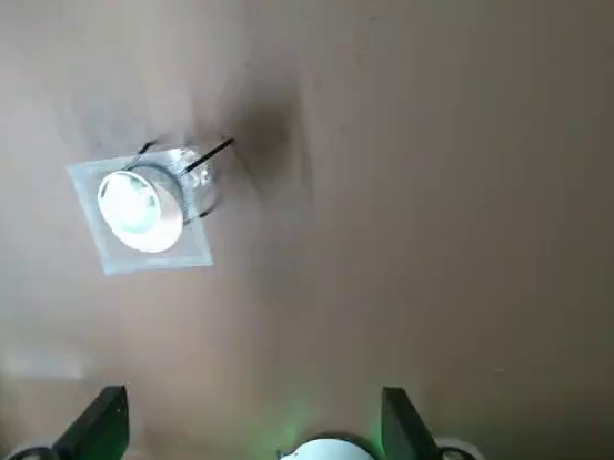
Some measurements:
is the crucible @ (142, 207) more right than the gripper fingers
nope

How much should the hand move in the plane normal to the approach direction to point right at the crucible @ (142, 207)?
13.5 cm to the left, 5.7 cm up

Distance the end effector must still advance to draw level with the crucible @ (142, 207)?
29.1 cm

